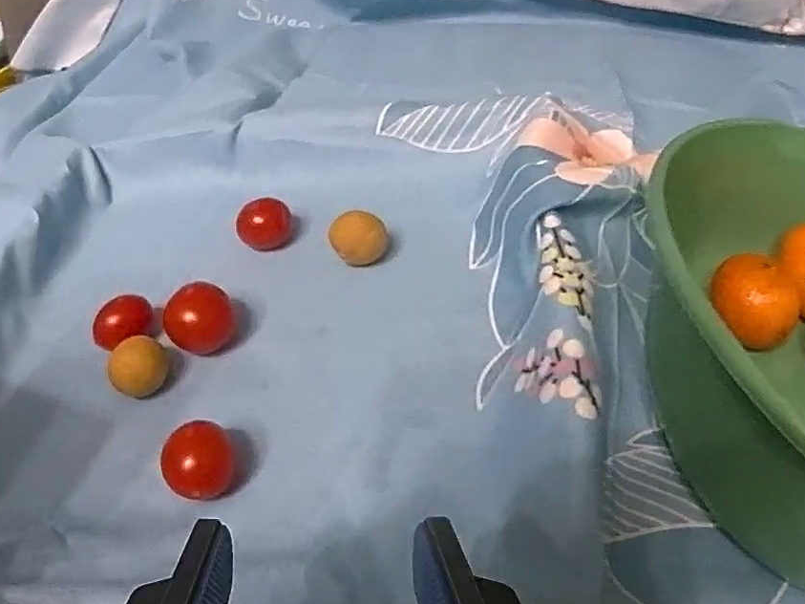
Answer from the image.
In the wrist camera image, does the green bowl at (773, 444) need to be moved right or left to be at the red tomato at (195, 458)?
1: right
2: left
2
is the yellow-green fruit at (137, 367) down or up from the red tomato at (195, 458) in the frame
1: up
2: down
1
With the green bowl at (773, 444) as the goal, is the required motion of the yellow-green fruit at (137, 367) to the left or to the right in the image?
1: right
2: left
1
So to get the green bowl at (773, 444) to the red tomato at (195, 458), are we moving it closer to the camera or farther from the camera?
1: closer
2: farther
2
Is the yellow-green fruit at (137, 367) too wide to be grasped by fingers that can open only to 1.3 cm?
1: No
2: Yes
2
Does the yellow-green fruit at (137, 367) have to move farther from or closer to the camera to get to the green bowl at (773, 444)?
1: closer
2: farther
1
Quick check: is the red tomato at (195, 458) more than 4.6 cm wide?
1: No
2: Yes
1
